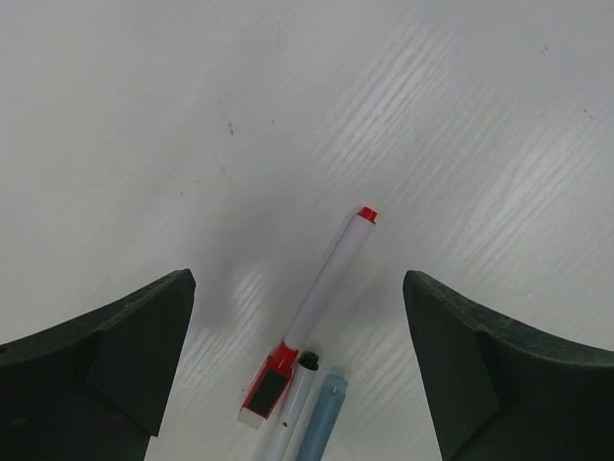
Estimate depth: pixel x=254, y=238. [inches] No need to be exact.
Approx. 7 inches.
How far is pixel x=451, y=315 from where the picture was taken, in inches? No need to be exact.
Approx. 4 inches.
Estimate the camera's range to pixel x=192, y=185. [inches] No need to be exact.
Approx. 7 inches.
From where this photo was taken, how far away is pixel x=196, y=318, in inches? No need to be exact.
Approx. 7 inches.
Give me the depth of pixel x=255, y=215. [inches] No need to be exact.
Approx. 7 inches.
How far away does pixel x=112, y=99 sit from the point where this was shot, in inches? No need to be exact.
Approx. 7 inches.
